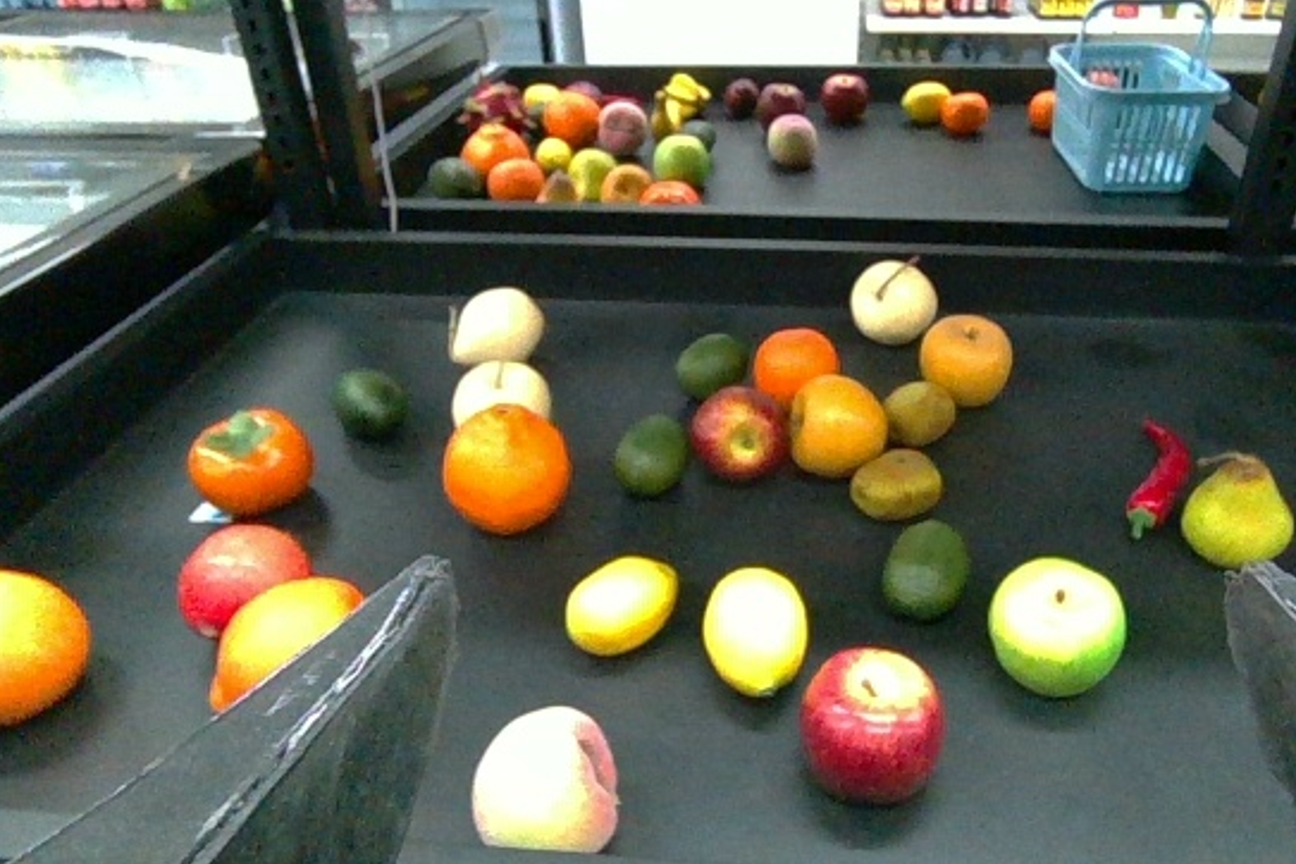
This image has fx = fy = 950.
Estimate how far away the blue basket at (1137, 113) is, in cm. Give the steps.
Physical size: about 24.2 cm
Edge pixels: (1059, 98), (1231, 93)
Size in pixels = sqrt((1231 - 1059)^2 + (98 - 93)^2) = 172 px
Depth = focal length * physical size / size in pixels = 950 * 24.2 / 172 = 133.7 cm
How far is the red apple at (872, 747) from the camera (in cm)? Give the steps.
Physical size: about 8.3 cm
Edge pixels: (872, 648), (872, 803)
Size in pixels = 803 - 648 = 155 px
Depth = focal length * physical size / size in pixels = 950 * 8.3 / 155 = 50.9 cm
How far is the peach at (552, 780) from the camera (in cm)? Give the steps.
Physical size: about 7.5 cm
Edge pixels: (473, 780), (616, 780)
Size in pixels = 616 - 473 = 143 px
Depth = focal length * physical size / size in pixels = 950 * 7.5 / 143 = 49.8 cm
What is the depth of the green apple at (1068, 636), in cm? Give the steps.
Physical size: about 8.3 cm
Edge pixels: (1007, 575), (1106, 674)
Size in pixels = sqrt((1106 - 1007)^2 + (674 - 575)^2) = 140 px
Depth = focal length * physical size / size in pixels = 950 * 8.3 / 140 = 56.3 cm
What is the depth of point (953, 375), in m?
0.879
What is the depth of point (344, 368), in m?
0.962
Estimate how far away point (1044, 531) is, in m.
0.740
